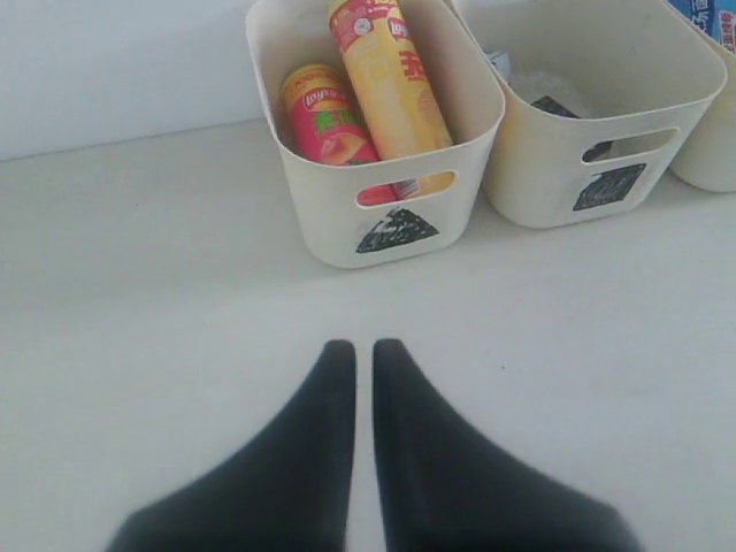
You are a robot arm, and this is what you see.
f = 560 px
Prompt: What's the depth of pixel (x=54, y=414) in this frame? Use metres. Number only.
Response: 0.434

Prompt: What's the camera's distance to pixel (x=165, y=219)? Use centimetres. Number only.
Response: 55.3

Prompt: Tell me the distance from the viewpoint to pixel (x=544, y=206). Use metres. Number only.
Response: 0.495

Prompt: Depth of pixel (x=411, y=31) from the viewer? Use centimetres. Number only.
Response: 55.2

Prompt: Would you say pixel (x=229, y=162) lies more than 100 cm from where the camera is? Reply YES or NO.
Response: NO

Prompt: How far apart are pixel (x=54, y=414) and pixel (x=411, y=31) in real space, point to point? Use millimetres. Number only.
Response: 454

